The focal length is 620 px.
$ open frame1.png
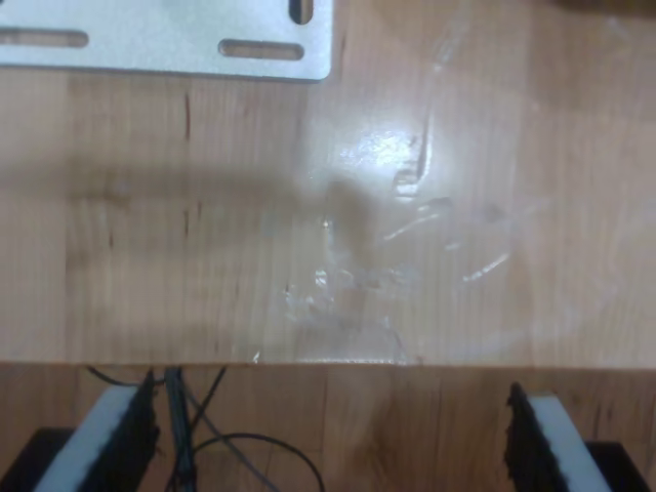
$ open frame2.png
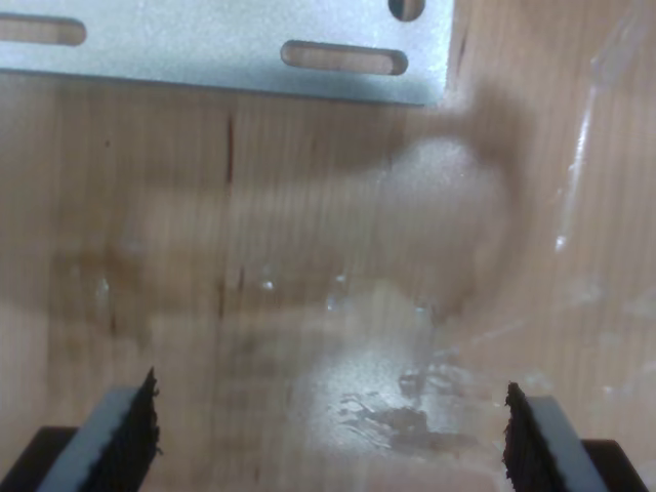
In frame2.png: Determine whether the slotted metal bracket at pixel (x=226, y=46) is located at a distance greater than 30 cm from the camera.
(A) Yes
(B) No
B
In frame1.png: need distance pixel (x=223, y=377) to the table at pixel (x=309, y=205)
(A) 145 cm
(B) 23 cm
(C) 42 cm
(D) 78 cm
D
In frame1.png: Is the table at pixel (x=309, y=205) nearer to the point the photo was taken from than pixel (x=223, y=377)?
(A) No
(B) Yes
B
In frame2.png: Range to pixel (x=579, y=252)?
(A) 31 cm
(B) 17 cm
B
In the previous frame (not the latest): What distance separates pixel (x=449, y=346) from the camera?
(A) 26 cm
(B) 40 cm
A
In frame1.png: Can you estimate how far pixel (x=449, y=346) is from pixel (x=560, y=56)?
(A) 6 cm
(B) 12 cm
B
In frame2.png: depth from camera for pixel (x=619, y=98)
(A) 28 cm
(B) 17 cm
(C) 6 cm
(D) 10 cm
B
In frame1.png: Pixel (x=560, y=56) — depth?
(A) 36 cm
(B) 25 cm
B
